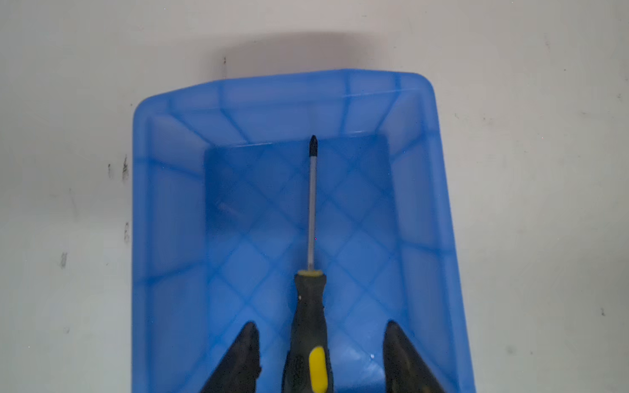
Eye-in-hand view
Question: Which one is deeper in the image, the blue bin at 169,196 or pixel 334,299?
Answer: Looks like pixel 334,299.

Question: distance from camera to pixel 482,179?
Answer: It's 17.9 centimeters away.

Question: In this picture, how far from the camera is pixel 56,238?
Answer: Roughly 18.0 centimeters.

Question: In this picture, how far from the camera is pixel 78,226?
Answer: Depth: 18.0 centimeters.

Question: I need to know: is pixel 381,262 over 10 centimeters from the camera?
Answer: Yes.

